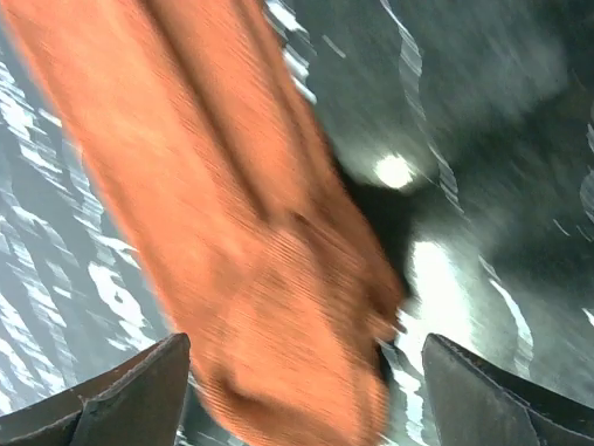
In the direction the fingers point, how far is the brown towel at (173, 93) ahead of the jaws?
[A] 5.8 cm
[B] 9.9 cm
B
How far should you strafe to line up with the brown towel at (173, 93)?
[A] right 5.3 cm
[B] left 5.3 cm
B
